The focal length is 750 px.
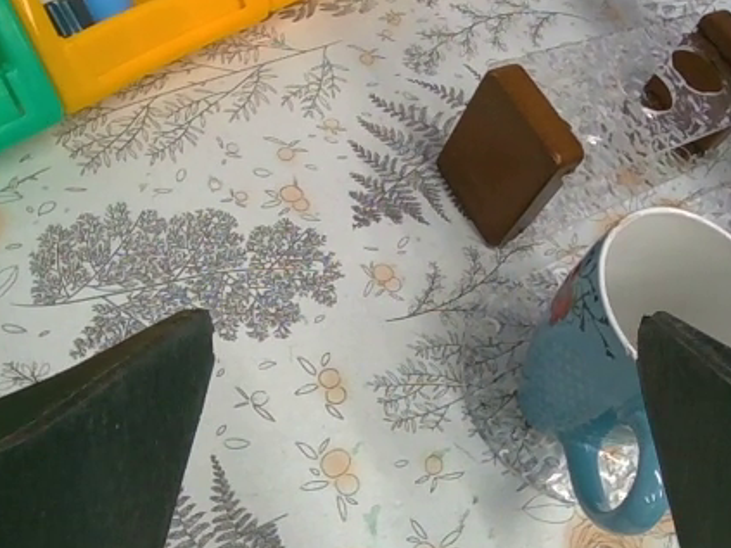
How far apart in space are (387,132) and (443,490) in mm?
193

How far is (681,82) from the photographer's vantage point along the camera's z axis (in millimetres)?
393

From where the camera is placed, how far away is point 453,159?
1.278 ft

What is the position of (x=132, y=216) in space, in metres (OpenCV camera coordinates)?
(-0.105, -0.026, 0.347)

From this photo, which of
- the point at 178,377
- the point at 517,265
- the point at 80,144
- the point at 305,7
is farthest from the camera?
the point at 305,7

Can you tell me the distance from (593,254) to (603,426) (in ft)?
0.22

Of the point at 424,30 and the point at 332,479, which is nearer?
the point at 332,479

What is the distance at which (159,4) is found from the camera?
13.68 inches

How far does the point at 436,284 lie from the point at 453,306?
1.4cm

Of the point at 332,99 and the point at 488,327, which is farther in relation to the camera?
the point at 332,99

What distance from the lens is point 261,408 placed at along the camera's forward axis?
1.052 feet

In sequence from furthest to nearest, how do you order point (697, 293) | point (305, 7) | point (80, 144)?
point (305, 7) > point (80, 144) > point (697, 293)

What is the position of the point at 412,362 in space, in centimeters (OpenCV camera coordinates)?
(2.3, 4.1, 34.8)

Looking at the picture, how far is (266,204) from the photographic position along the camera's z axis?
1.206ft

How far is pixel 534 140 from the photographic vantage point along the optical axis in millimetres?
332

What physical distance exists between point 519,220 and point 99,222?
196mm

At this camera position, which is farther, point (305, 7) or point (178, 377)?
point (305, 7)

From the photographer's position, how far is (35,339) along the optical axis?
12.24 inches

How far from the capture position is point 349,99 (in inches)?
16.27

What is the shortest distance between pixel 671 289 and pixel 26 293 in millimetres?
270

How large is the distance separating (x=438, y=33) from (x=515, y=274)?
17.1cm

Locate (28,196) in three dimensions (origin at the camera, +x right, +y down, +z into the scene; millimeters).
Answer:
(-147, -35, 339)

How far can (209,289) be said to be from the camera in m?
0.34
